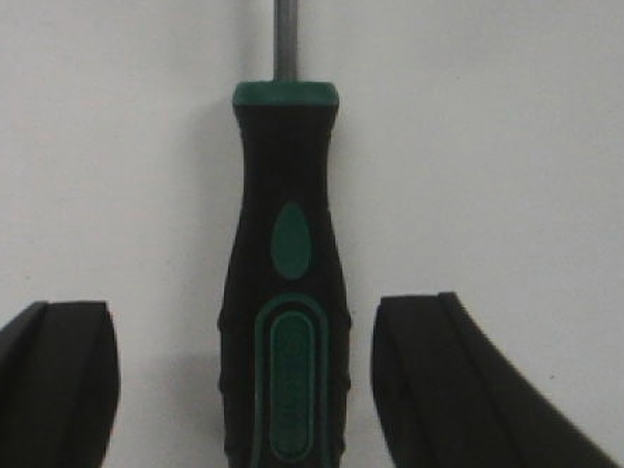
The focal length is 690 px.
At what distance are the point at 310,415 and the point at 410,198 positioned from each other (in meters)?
0.066

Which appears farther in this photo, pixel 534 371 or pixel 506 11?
pixel 534 371

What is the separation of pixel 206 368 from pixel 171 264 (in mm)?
31

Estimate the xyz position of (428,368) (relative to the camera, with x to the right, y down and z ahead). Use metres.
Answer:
(0.015, 0.017, 0.094)

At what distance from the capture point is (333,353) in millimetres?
161

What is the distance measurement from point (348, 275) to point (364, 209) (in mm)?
19

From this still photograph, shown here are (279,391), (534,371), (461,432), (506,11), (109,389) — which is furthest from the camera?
(534,371)

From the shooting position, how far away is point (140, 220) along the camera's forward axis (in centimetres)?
18.2

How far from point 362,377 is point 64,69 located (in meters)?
0.113

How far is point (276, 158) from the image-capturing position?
153mm

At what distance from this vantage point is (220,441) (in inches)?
7.89

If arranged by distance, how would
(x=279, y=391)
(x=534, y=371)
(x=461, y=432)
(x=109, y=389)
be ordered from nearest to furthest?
1. (x=461, y=432)
2. (x=109, y=389)
3. (x=279, y=391)
4. (x=534, y=371)

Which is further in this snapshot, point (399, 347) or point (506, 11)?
point (506, 11)

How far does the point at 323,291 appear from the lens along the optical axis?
15.8 cm

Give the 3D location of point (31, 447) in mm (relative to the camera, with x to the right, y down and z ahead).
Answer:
(-32, 24, 79)

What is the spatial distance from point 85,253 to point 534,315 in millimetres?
126

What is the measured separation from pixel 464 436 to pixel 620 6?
6.01 inches

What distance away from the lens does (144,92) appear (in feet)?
0.575

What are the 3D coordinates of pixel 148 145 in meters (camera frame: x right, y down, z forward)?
(-0.043, -0.023, 0.178)

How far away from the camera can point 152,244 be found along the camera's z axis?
185 mm

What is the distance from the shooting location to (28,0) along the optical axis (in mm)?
165

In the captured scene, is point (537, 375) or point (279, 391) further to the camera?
point (537, 375)

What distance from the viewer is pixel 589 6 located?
0.191 metres
